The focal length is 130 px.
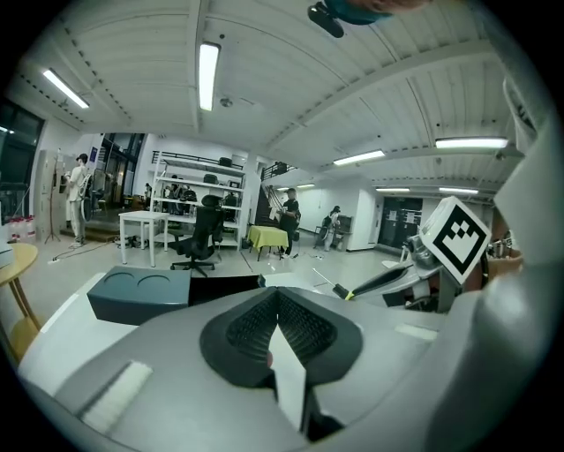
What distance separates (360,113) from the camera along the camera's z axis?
1640 millimetres

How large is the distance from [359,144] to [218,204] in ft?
10.63

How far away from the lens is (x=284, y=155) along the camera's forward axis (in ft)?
12.33

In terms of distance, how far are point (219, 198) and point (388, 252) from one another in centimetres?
712.0

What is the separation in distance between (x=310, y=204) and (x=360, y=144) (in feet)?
12.35

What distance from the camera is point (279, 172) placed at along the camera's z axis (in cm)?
645.0

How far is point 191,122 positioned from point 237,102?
4.801 feet

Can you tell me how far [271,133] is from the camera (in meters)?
2.83

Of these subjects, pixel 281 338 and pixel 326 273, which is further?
pixel 326 273

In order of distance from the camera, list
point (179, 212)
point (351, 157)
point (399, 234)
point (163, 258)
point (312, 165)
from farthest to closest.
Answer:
1. point (399, 234)
2. point (312, 165)
3. point (179, 212)
4. point (351, 157)
5. point (163, 258)

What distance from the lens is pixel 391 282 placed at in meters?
0.14

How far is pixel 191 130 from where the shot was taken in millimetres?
2506

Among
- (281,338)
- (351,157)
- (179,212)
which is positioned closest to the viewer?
(281,338)

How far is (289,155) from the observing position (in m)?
3.82

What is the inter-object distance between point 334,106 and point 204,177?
9.097 ft

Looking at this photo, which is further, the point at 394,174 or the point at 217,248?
the point at 394,174

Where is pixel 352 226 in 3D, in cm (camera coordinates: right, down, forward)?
(259.7, 2.2, 459.0)

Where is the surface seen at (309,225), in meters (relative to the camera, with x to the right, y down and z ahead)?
(1.287, -0.020, 6.201)

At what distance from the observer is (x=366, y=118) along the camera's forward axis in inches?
67.42

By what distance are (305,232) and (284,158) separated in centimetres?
359.1

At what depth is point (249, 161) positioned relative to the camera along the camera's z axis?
3.35 meters

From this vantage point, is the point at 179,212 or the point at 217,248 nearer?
the point at 217,248

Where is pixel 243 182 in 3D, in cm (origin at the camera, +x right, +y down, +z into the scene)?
(-98.9, -111.8, 322.6)
